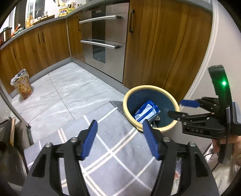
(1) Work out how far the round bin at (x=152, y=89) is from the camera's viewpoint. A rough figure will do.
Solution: Around 47 centimetres
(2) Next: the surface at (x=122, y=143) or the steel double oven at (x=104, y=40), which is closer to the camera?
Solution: The surface at (x=122, y=143)
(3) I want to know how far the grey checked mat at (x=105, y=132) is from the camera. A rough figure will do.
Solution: Around 32 centimetres
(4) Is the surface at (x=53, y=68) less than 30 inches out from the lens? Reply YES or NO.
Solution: NO
